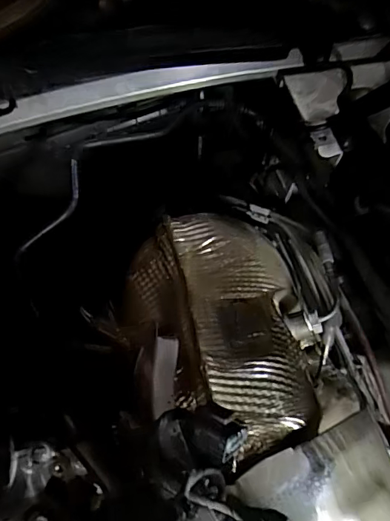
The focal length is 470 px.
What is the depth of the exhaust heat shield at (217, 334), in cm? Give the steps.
Edges: (164, 218), (291, 447)
True size ≈ 19.8 cm
Size in the image = √((291 - 164)² + (447 - 218)²) = 262 px
Depth = focal length · true size / size in the image = 470 · 19.8 / 262 = 35.5 cm
